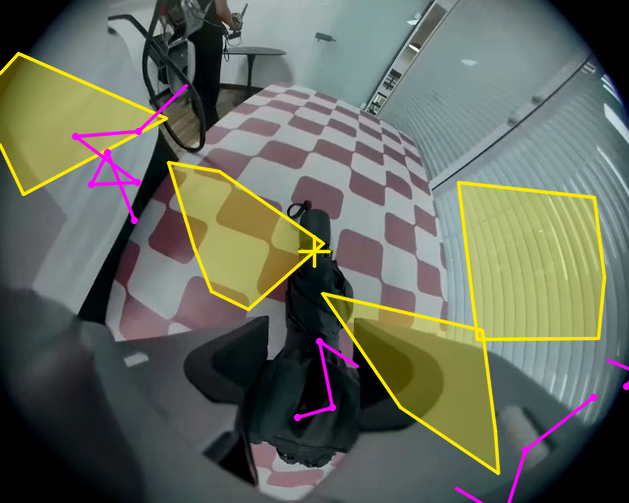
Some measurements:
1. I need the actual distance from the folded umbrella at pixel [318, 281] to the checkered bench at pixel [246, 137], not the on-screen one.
32.0 cm.
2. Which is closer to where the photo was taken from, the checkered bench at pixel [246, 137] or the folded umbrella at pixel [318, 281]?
The folded umbrella.
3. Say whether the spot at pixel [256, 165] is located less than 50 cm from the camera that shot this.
Yes.
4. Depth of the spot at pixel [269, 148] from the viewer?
25.4 cm.
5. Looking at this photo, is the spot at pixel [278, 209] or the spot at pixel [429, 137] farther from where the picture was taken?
The spot at pixel [429, 137].
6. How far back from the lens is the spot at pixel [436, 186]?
34.8 cm.
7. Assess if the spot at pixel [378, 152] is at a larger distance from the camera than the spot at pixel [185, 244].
Yes.
